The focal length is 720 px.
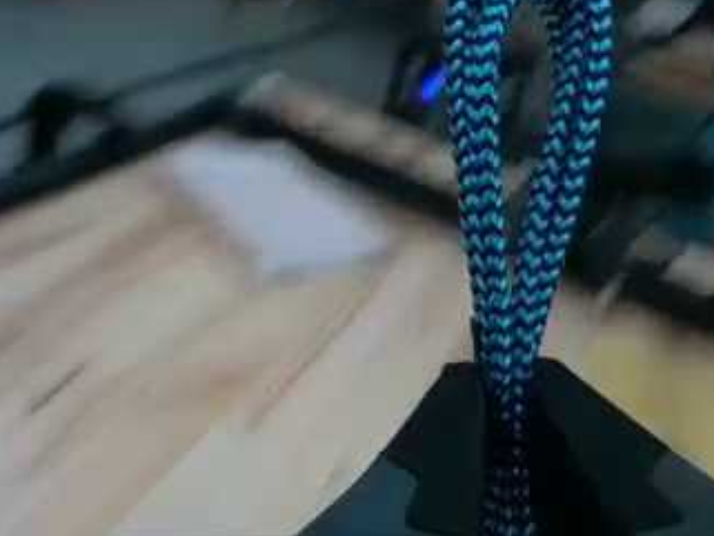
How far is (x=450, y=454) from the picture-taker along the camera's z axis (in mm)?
74

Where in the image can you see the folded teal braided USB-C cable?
(519, 201)

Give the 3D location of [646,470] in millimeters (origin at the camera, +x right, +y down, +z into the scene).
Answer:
(28, 20, 68)

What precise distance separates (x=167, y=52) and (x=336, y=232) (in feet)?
10.003

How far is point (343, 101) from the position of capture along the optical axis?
10.919 feet

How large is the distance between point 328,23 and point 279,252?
4.156m

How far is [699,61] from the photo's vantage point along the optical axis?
1782 millimetres

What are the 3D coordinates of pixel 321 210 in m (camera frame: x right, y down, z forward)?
(-0.029, -0.049, 0.625)

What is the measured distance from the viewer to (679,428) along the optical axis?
497 millimetres

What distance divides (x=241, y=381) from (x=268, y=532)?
4.28 inches

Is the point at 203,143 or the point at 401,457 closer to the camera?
the point at 401,457

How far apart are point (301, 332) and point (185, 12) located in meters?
3.810

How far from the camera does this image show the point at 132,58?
10.465 ft

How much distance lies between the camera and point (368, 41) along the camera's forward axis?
4.349 meters

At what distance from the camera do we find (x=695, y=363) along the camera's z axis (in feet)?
1.895

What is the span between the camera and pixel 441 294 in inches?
22.79

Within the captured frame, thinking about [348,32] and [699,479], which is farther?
[348,32]

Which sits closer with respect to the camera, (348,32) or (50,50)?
(50,50)
